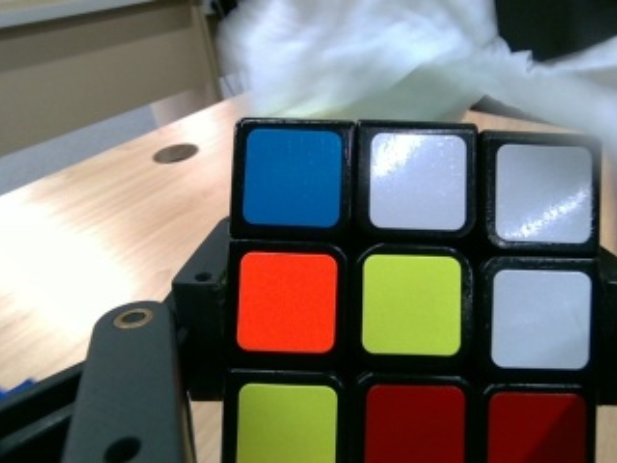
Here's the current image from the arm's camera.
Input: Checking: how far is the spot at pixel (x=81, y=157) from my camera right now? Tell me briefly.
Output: The camera sees the spot at pixel (x=81, y=157) at a depth of 157.6 cm.
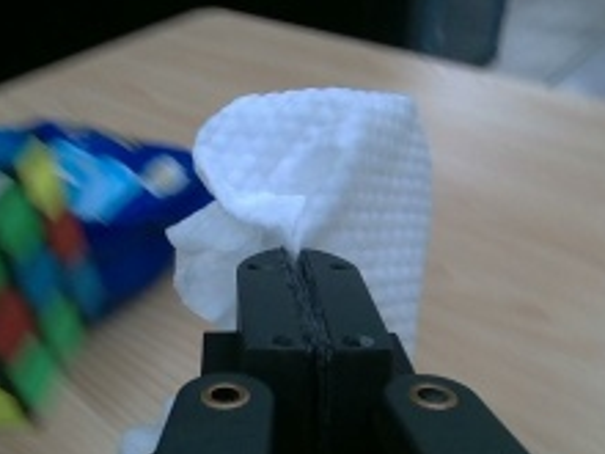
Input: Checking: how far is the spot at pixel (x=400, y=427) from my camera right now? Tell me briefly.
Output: The camera sees the spot at pixel (x=400, y=427) at a depth of 6.4 cm.
